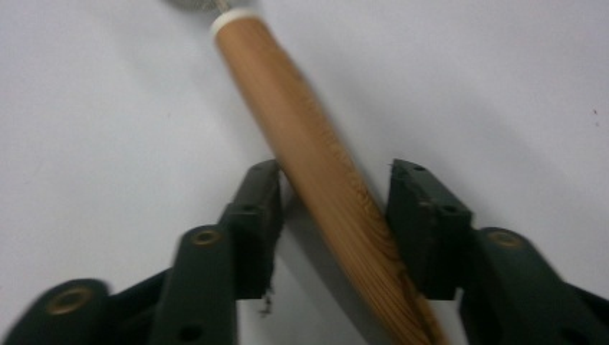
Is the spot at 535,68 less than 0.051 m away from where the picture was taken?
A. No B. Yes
A. No
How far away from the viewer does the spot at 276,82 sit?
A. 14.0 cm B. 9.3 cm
B. 9.3 cm
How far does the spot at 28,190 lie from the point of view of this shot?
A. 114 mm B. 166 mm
A. 114 mm
